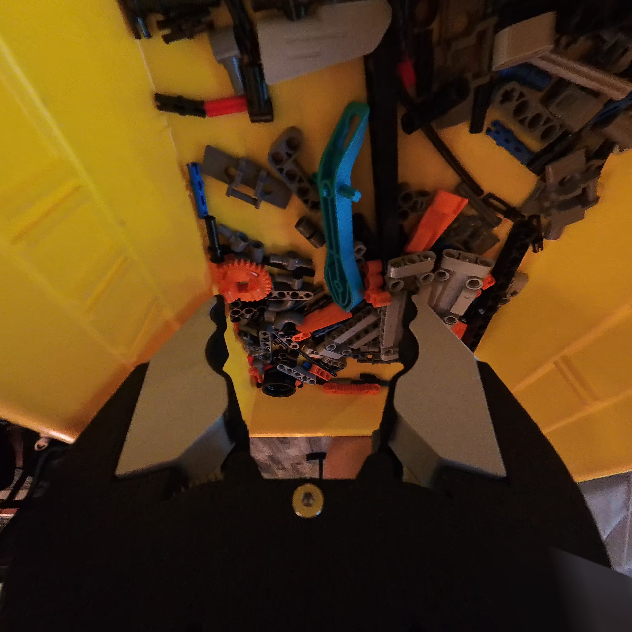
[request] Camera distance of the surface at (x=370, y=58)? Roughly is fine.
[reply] ~8 cm.
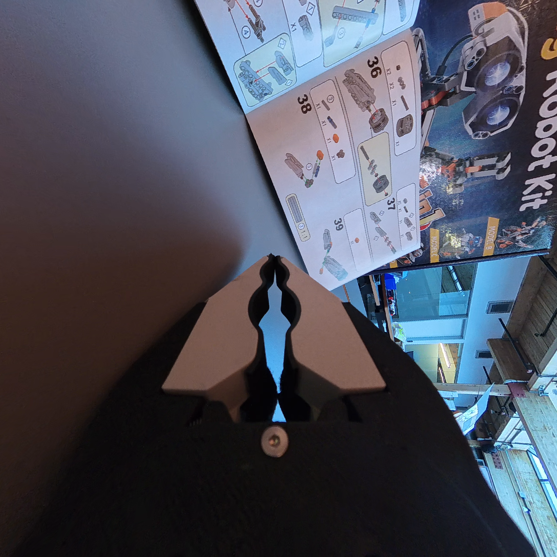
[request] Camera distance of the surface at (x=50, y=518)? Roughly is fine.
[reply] ~4 cm.
